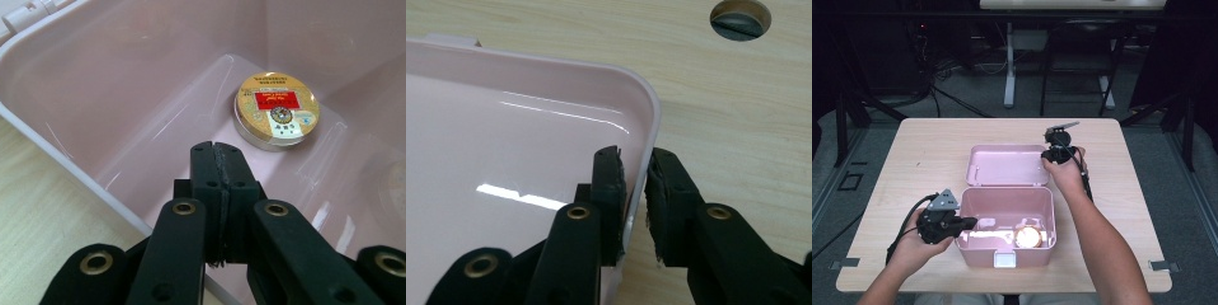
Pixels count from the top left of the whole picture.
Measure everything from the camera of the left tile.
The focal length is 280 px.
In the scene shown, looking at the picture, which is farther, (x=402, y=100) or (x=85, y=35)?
(x=402, y=100)

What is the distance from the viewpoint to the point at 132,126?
226 mm

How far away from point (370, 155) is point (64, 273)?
0.265 metres

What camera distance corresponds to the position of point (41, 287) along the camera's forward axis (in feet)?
0.566

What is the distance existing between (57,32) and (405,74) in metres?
0.228

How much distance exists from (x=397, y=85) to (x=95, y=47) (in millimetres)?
216

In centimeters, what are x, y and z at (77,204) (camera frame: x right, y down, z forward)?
(-9.3, 3.8, 20.0)

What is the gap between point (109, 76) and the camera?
0.161 m

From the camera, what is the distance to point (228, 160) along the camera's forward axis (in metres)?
0.106

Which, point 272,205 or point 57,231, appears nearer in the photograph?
point 272,205

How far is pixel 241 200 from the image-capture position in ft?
0.276

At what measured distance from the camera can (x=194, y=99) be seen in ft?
0.847

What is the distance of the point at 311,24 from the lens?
22.2 cm

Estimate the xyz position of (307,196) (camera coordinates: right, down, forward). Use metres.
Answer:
(0.084, 0.035, 0.227)

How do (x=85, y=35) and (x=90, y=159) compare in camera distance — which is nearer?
(x=85, y=35)

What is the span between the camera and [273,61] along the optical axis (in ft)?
0.881

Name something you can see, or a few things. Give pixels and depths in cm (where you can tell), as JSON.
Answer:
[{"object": "round gold tin", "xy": [277, 109], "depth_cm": 23.2}, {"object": "box", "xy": [47, 133]}]

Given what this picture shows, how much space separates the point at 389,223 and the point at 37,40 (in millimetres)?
263
